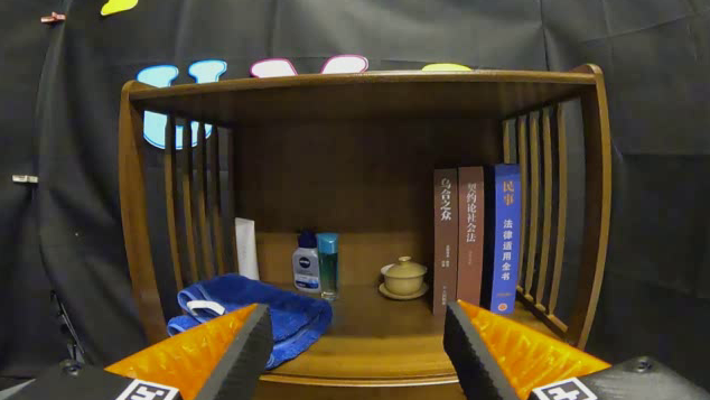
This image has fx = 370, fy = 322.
Behind the spot at [590, 279], at a greater camera distance, sits the spot at [620, 14], by 0.37 m.
Relative to the camera, the wooden cabinet located at [365, 370] sits at a depth of 0.41 m.
The lidded teacup located at [404, 277] is farther from the camera than the spot at [395, 387] by 0.25 m.
As the crow flies, the lidded teacup located at [404, 277] to the spot at [590, 279] is 0.32 m.
The spot at [81, 84] sits 0.99 m from the camera.
Of the spot at [326, 359] and the spot at [160, 193], the one sitting further away is the spot at [160, 193].
Along the camera's viewing axis, the spot at [429, 24] is 1.03 m out.
Going straight from the wooden cabinet located at [365, 370] to the spot at [395, 387] covers 0.06 m.
